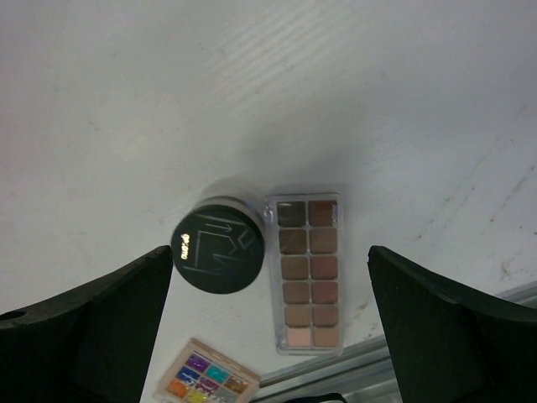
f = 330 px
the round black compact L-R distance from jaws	left by 3 cm
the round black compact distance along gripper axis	4 cm
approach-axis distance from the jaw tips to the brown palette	4 cm
